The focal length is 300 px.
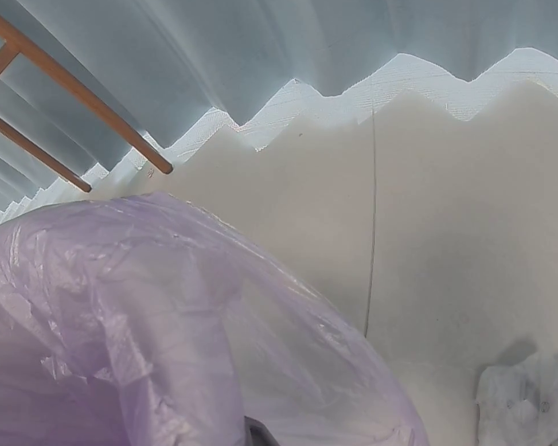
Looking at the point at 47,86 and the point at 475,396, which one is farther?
the point at 47,86

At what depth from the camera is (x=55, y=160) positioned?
66.2cm

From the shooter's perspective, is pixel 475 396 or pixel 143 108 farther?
pixel 143 108

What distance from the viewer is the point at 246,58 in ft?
1.536

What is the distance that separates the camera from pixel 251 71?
487mm

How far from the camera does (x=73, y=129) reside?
0.568 metres

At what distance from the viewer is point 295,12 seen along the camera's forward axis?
0.386 m

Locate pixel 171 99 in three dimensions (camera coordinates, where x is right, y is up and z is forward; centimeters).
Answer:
(-20.8, 25.9, 56.7)

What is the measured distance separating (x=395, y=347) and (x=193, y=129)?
0.573m

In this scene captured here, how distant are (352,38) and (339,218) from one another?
27.1 centimetres

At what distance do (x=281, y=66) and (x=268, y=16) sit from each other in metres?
0.094

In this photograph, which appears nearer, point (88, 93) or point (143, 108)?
point (88, 93)

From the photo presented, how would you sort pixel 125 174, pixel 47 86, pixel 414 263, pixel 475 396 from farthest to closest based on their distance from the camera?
pixel 125 174 > pixel 47 86 > pixel 414 263 > pixel 475 396

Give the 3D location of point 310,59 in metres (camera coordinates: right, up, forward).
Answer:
(0.056, 0.256, 0.453)

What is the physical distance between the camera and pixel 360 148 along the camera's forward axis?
17.17 inches

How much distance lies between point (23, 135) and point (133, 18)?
0.454 m

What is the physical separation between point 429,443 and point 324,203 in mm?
304

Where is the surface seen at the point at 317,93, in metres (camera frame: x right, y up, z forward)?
(0.074, 0.236, 0.536)

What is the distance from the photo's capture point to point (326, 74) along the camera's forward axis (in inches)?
17.95

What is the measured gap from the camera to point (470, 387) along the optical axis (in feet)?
0.760

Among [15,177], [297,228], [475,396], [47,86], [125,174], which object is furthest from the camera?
[15,177]

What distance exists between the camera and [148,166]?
2.144 feet

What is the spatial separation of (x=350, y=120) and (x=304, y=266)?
25.3cm
